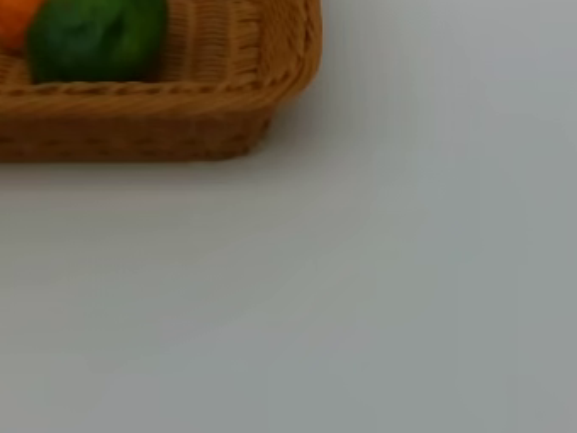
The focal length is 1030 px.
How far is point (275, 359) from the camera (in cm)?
46.3
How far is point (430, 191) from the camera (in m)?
0.533
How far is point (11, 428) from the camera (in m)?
0.442
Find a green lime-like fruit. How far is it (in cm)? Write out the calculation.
Position in the image: (95, 29)
Opposite edges: (30, 23), (166, 21)
Size in the image = √((166 - 30)² + (23 - 21)²) = 136 px
True size ≈ 7.0 cm
Distance = focal length × true size / size in the image = 1030 × 7.0 / 136 = 53.0 cm
